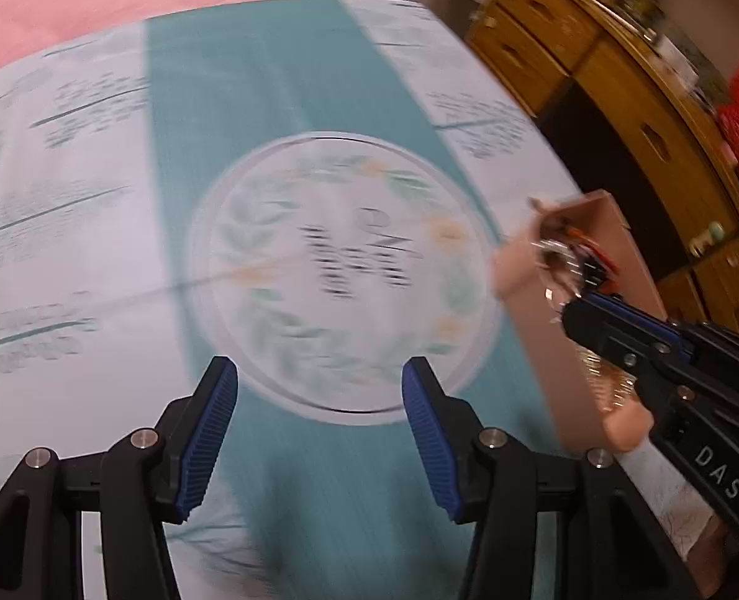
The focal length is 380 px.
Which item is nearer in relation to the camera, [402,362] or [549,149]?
[402,362]

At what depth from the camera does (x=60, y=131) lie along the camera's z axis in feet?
0.67

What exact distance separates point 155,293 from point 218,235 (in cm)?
5.3

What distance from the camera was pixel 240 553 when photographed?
0.16 m

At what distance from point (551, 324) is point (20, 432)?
323mm

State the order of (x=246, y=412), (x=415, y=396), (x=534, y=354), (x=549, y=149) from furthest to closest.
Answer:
1. (x=549, y=149)
2. (x=534, y=354)
3. (x=246, y=412)
4. (x=415, y=396)

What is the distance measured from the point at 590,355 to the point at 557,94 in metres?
0.81

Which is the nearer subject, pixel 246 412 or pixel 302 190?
pixel 246 412

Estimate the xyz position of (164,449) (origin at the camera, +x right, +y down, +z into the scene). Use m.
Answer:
(-0.045, 0.036, 0.074)

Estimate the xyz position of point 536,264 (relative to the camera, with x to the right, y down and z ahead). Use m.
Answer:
(0.102, -0.020, 0.218)

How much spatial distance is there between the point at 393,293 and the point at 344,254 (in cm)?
3.9

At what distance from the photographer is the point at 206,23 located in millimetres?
286

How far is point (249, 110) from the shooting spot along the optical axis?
0.842ft

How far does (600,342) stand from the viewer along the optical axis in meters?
0.13

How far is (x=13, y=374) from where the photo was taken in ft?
0.48

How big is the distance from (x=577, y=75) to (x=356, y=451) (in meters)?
0.92

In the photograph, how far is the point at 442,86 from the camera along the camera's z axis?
0.34 m

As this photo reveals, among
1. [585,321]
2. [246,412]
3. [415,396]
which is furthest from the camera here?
[246,412]

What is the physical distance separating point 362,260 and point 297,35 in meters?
0.26

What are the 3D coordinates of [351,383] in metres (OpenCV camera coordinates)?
(-0.009, 0.047, 0.210)

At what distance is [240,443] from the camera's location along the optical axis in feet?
0.59

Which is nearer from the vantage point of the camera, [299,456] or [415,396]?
[415,396]

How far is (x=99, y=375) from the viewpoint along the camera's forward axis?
16.7 centimetres
